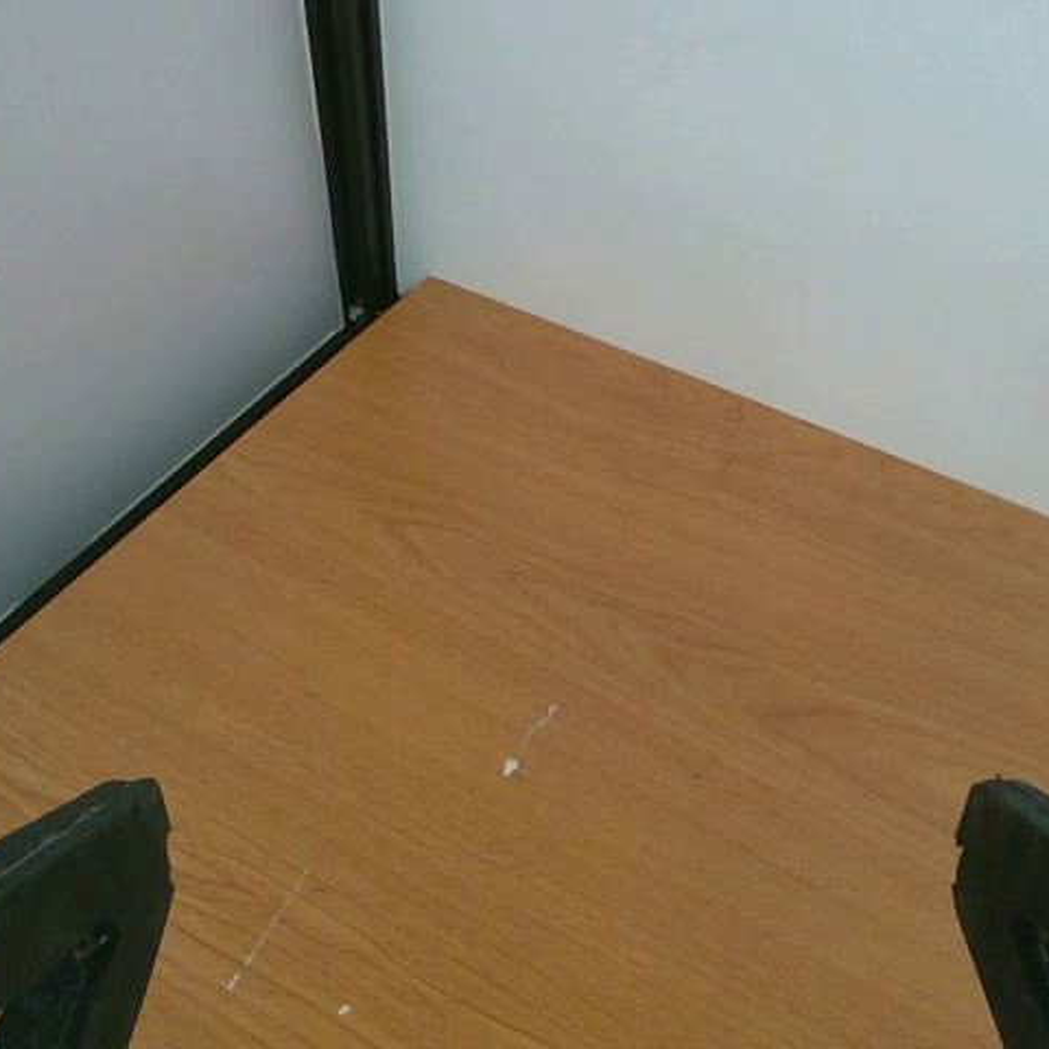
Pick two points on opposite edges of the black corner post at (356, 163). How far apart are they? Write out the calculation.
Physical size ≈ 3.7 cm
Opposite edges: (326, 166), (387, 160)
Size in the image = √((387 - 326)² + (166 - 160)²) = 61 px
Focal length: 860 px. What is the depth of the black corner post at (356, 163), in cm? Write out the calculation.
Depth = focal length · physical size / size in the image = 860 · 3.7 / 61 = 52.2 cm
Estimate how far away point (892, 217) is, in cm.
42.0
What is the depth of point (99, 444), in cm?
45.5
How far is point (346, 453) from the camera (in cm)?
46.7
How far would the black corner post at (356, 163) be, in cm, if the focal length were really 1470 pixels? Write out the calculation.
Depth = focal length · physical size / size in the image = 1470 · 3.7 / 61 = 89.2 cm
